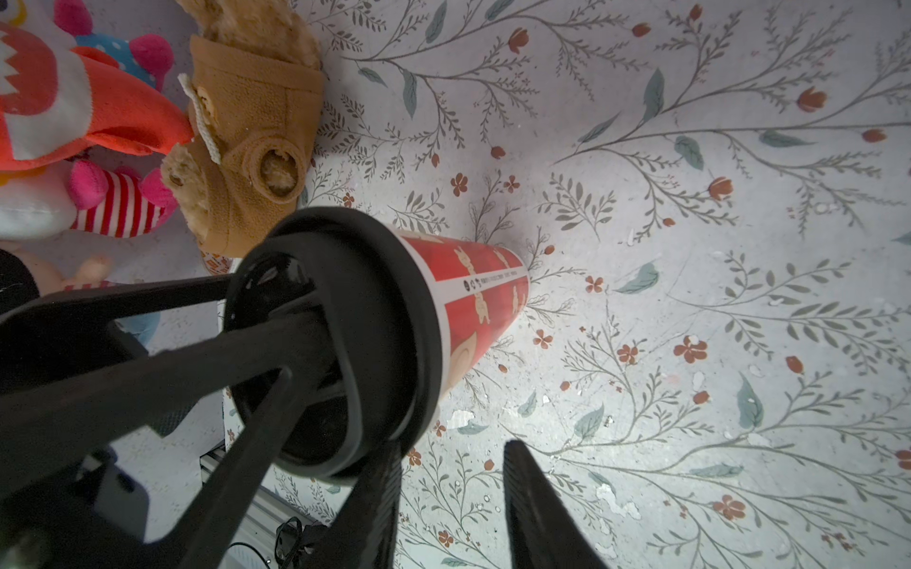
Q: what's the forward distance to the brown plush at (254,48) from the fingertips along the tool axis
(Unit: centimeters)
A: About 25 cm along the axis.
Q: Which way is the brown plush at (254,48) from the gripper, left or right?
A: Looks like left.
